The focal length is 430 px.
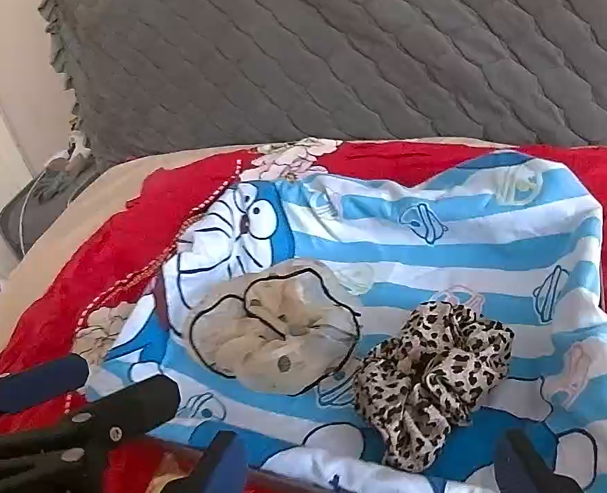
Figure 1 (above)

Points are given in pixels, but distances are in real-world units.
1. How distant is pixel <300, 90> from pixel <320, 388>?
0.434 m.
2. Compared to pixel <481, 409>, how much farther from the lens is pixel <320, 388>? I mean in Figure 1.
0.047 m.
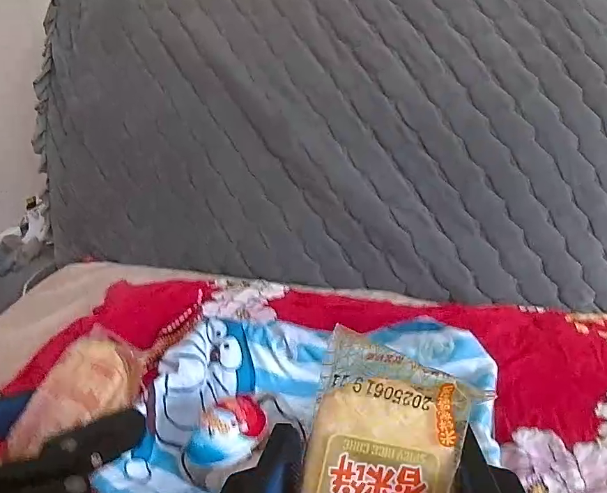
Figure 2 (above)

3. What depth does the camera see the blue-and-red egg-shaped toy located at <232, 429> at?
0.295 m.
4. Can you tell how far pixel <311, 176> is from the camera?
0.630 m.
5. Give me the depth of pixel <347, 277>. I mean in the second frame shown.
0.649 m.
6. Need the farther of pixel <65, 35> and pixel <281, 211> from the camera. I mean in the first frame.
Pixel <65, 35>.
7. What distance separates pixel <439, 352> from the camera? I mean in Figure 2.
0.370 m.
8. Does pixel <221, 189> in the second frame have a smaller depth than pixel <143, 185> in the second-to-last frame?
No.
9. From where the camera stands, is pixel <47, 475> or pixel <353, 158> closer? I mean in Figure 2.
Pixel <47, 475>.
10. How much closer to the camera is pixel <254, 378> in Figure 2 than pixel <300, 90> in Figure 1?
0.137 m.
